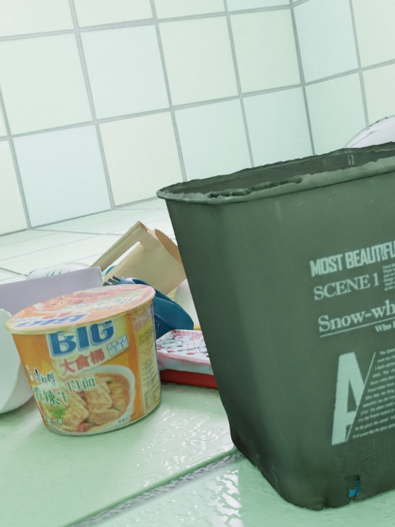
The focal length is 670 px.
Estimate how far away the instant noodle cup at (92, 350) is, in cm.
66.5
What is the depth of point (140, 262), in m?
0.905
